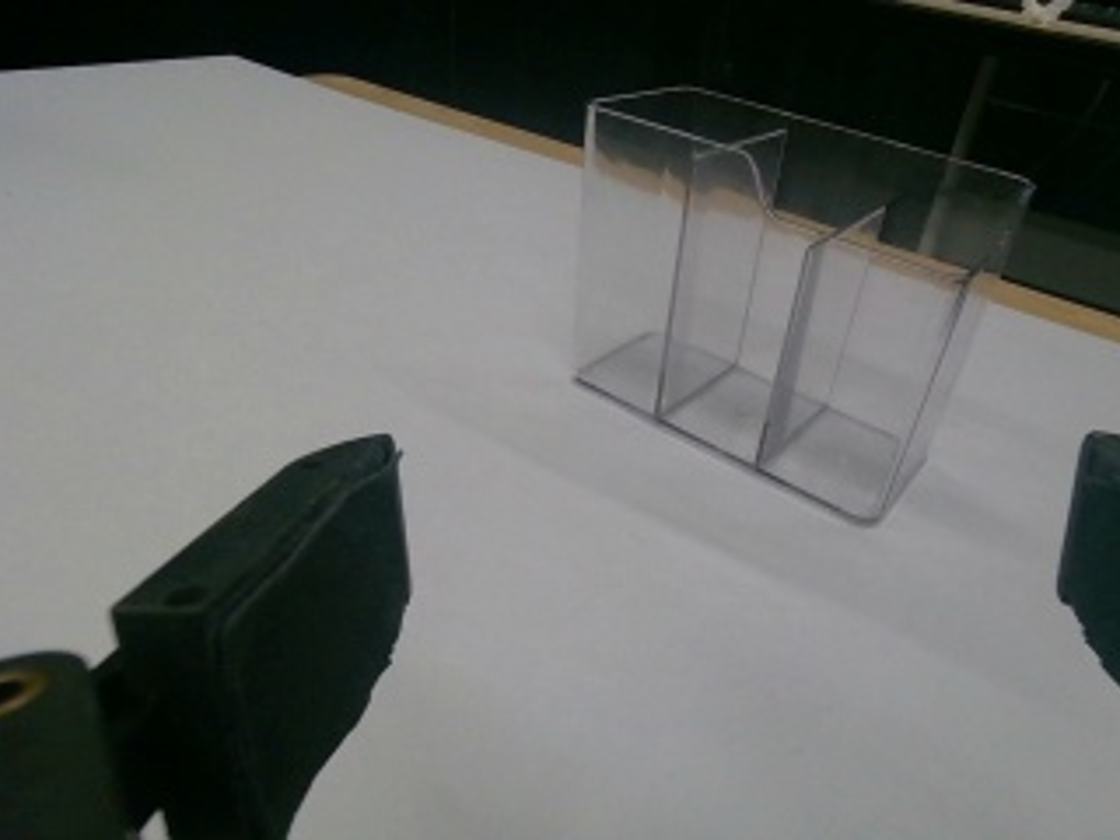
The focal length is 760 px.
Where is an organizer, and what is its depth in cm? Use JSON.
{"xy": [792, 236], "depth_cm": 21.3}
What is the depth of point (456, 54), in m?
1.488
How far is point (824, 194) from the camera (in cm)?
26.3
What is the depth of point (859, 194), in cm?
25.6
